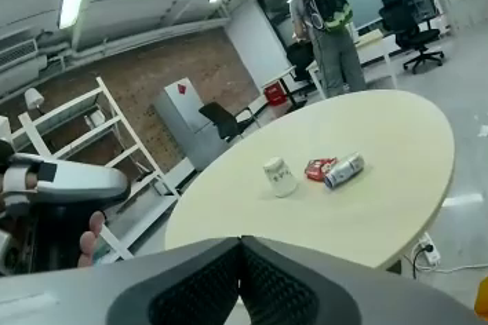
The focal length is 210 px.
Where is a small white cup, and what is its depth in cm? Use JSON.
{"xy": [280, 178], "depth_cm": 49.4}
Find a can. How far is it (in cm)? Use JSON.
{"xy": [350, 165], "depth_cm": 42.3}
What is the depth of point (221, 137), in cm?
319.7
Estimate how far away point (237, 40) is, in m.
5.226
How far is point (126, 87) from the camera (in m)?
3.084
